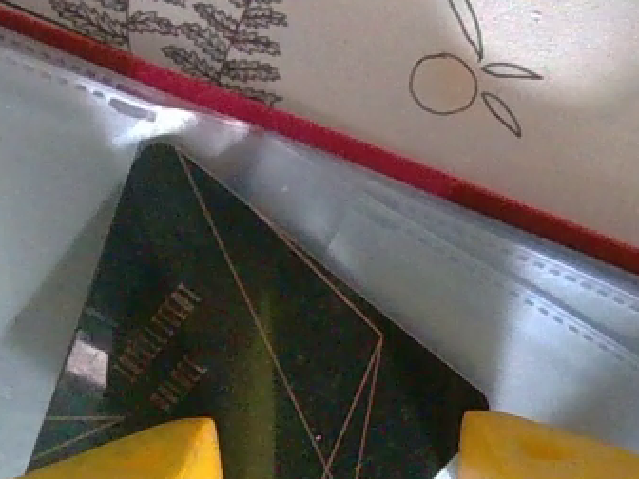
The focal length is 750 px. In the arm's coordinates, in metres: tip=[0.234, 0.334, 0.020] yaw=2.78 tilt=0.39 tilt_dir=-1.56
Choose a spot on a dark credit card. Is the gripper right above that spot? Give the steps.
Dark credit card: at (240, 344)
Going straight down, the gripper lands at: (340, 454)
Offset right in the picture ≈ -0.013 m
Offset up in the picture ≈ 0.014 m
Picture right, in the arm's axes = (cos(yaw), sin(yaw)) = (cos(2.78), sin(2.78)) = (-0.935, 0.354)
Picture up, in the arm's axes = (-sin(yaw), cos(yaw)) = (-0.354, -0.935)
Move = offset right × picture right + offset up × picture up = -0.013 × (-0.935, 0.354) + 0.014 × (-0.354, -0.935) = (0.007, -0.018) m
New position = tip + move = (0.234, 0.334) + (0.007, -0.018) = (0.241, 0.316) m
Distance to move = √(0.007² + (-0.018)²) = 0.019 m
Lined up (within 0.02 m)? 0.019 < 0.02, so yes
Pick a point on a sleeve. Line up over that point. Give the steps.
Sleeve: at (573, 306)
Going straight down, the gripper lands at: (340, 454)
Offset right in the picture ≈ 0.028 m
Offset up in the picture ≈ 0.019 m
Picture right, in the arm's axes = (cos(yaw), sin(yaw)) = (cos(2.78), sin(2.78)) = (-0.935, 0.354)
Picture up, in the arm's axes = (-sin(yaw), cos(yaw)) = (-0.354, -0.935)
Move = offset right × picture right + offset up × picture up = 0.028 × (-0.935, 0.354) + 0.019 × (-0.354, -0.935) = (-0.033, -0.008) m
New position = tip + move = (0.234, 0.334) + (-0.033, -0.008) = (0.201, 0.326) m
Distance to move = √((-0.033)² + (-0.008)²) = 0.034 m
Already lined up (within 0.02 m)? 0.034 ≥ 0.02, so no
